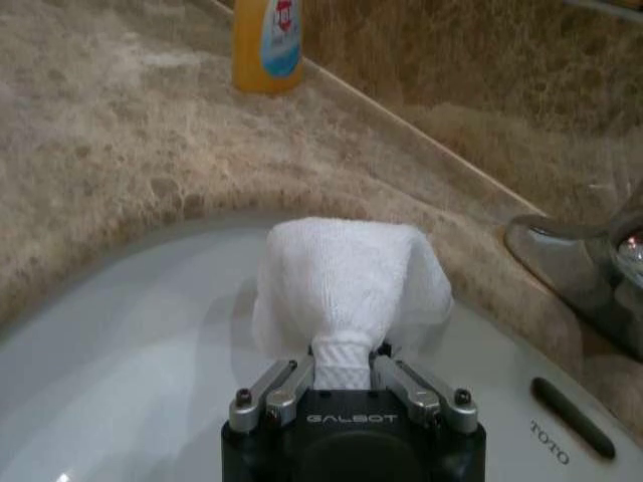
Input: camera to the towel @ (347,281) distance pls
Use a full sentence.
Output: The distance from the camera to the towel @ (347,281) is 17.5 cm.
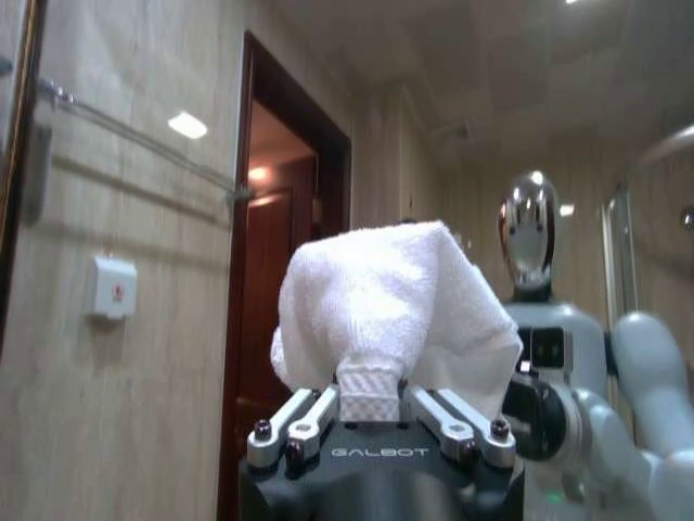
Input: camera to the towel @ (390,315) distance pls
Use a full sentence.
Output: The distance from the camera to the towel @ (390,315) is 17.7 cm.
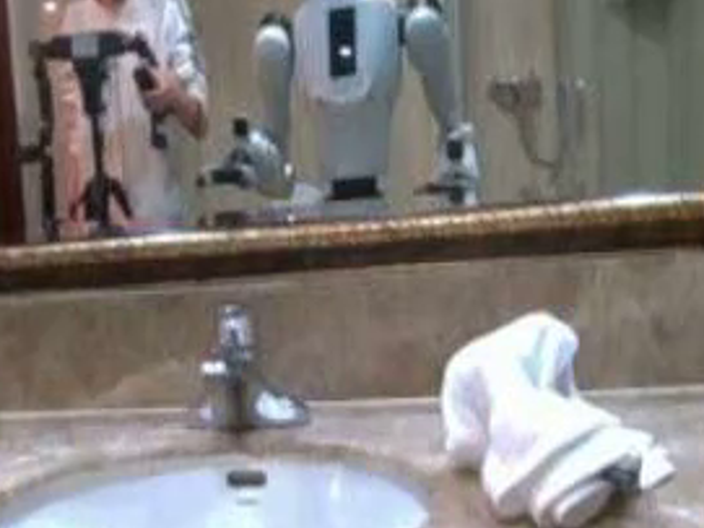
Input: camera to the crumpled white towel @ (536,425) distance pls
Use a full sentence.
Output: The distance from the camera to the crumpled white towel @ (536,425) is 67.9 cm.
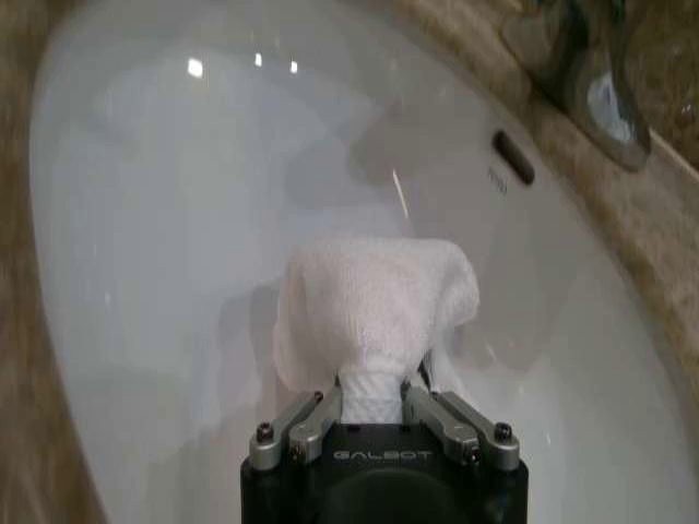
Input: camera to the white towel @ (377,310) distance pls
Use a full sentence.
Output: The distance from the camera to the white towel @ (377,310) is 18.0 cm.
